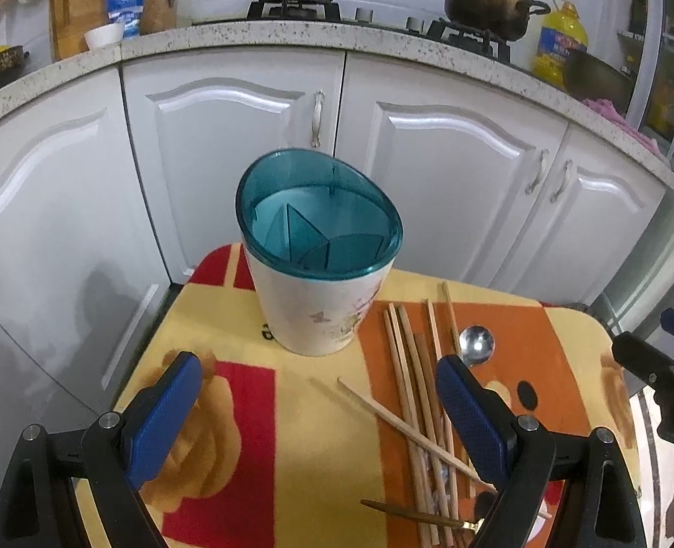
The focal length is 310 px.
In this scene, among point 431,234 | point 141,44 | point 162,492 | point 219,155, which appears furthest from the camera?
point 431,234

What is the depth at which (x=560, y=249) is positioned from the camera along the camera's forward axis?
64.0 cm

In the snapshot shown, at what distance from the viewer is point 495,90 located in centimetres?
41.9

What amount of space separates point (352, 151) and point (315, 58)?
0.615 feet

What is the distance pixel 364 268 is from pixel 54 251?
53.7cm

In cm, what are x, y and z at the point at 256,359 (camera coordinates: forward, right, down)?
(26.3, -7.1, 7.6)

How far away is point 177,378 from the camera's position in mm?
87

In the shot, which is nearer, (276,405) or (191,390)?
(191,390)

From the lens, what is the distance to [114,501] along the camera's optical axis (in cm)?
3.8

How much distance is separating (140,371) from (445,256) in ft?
2.14

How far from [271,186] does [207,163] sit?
0.43 meters

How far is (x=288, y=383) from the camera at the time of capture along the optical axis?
0.826 feet

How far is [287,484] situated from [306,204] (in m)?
0.23

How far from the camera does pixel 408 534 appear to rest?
6.56 inches

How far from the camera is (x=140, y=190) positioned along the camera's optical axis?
62.3 centimetres

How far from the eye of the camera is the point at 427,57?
0.39m

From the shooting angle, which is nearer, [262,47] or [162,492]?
[162,492]

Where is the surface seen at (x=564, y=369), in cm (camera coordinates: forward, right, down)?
(28.7, 27.5, 11.2)

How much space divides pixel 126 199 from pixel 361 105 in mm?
542

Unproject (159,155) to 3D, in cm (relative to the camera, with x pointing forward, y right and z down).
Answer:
(56.4, -38.4, -26.2)

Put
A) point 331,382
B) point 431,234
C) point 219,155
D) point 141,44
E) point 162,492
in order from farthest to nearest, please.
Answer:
point 431,234, point 219,155, point 141,44, point 331,382, point 162,492

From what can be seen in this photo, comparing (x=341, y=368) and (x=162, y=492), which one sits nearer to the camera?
(x=162, y=492)

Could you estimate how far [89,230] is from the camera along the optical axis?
46.4cm
